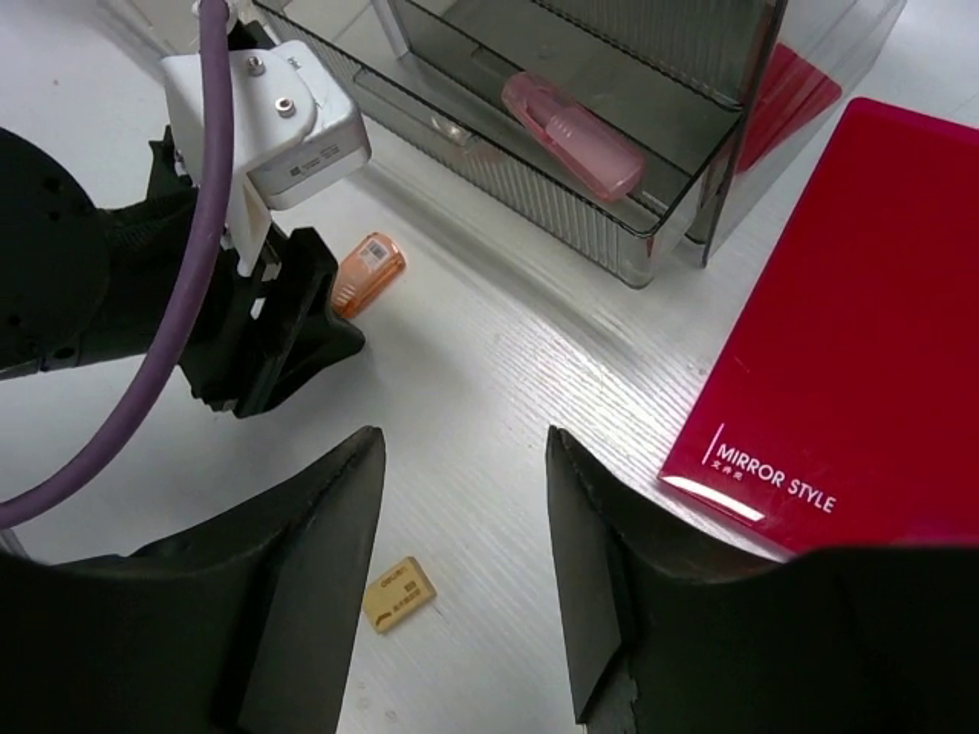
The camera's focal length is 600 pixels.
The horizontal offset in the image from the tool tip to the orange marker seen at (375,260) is 0.061 m to the left.
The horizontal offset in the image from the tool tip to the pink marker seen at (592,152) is 0.051 m to the right.
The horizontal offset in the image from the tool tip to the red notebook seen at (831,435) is 0.162 m to the right.
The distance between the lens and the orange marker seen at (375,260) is 0.345 m.
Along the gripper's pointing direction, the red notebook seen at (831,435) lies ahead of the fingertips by 0.070 m.
